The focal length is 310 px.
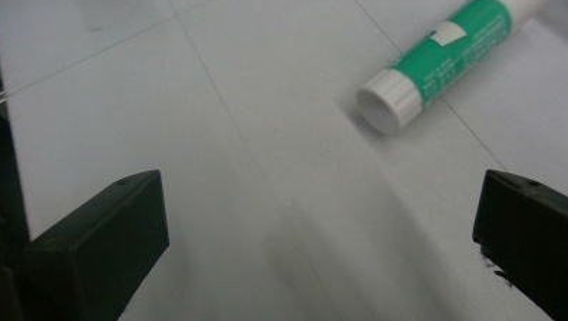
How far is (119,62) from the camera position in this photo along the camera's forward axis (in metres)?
0.18

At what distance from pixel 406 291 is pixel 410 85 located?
82 mm

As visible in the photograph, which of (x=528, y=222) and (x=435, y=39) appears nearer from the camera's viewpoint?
(x=528, y=222)

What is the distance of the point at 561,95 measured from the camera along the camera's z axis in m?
0.14

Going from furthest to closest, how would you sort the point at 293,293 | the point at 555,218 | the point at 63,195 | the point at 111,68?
the point at 111,68 → the point at 63,195 → the point at 293,293 → the point at 555,218

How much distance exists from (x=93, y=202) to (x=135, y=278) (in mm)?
20

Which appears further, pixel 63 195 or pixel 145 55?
pixel 145 55

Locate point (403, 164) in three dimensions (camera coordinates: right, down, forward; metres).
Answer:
(0.054, 0.002, 0.138)

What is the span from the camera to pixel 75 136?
16.4 centimetres

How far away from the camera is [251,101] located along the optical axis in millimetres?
159

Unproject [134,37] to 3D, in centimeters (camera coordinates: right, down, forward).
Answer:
(-8.8, -7.2, 18.4)

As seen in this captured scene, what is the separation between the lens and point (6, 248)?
0.482 ft

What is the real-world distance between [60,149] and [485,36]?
0.686 feet

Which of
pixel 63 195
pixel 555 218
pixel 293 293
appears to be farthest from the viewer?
pixel 63 195

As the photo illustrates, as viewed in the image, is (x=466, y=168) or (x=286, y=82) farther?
(x=286, y=82)

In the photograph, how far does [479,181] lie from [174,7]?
0.19 meters

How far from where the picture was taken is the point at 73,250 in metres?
0.06

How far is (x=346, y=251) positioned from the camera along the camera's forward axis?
128 mm

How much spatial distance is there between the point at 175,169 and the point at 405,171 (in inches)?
4.18

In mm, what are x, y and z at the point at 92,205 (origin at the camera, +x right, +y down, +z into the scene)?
(-43, 10, 71)

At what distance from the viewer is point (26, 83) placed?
0.18 metres

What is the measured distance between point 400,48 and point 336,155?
0.07m

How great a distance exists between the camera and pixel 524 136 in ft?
0.45
